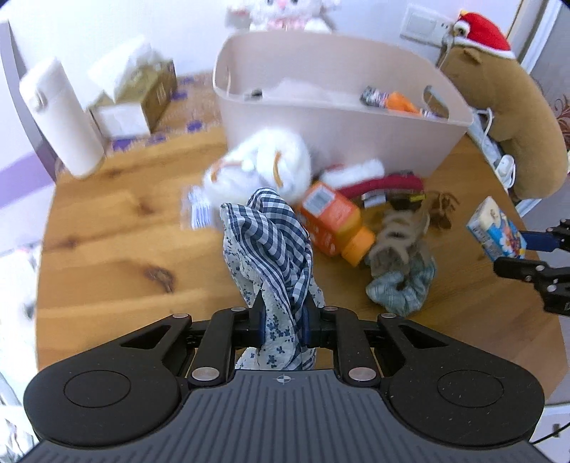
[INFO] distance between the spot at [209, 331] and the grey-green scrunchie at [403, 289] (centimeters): 21.4
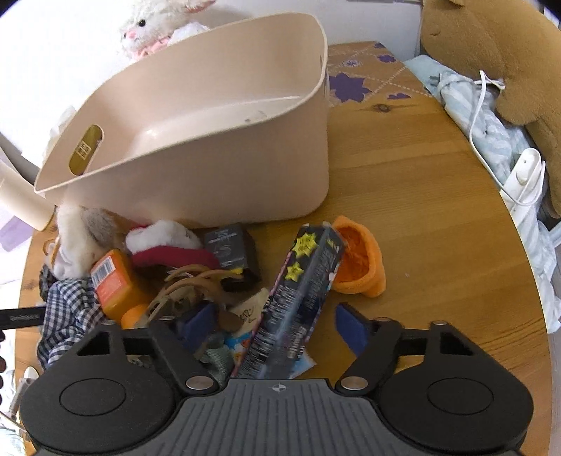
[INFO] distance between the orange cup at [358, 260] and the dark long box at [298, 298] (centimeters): 5.8
